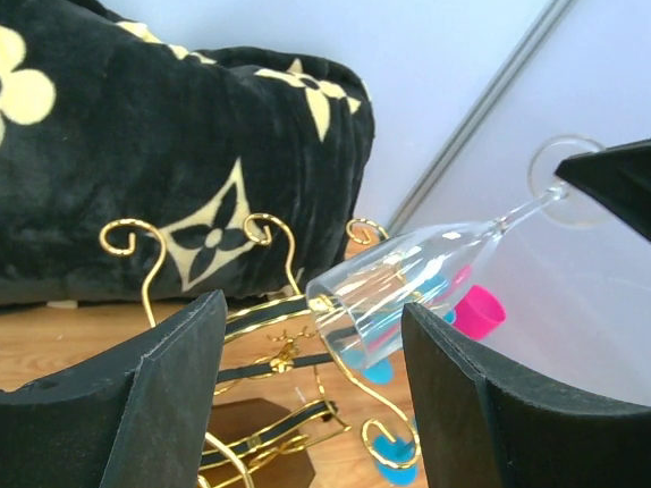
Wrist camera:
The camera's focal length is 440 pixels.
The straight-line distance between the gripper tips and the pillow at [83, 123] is 15 inches.
